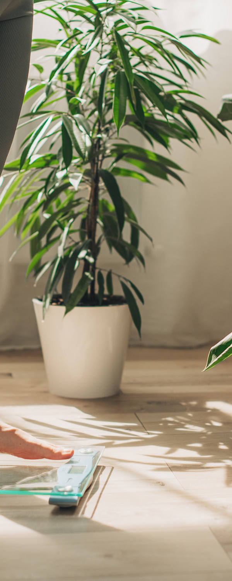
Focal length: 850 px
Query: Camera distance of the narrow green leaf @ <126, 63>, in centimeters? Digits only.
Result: 203.8
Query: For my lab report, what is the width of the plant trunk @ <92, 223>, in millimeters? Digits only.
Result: 26
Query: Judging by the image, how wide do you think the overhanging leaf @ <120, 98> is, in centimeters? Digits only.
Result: 3.0
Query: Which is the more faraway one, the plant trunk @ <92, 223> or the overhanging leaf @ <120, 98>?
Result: plant trunk
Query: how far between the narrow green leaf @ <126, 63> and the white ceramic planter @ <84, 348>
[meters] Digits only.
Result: 0.783
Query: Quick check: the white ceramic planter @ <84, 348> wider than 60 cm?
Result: no
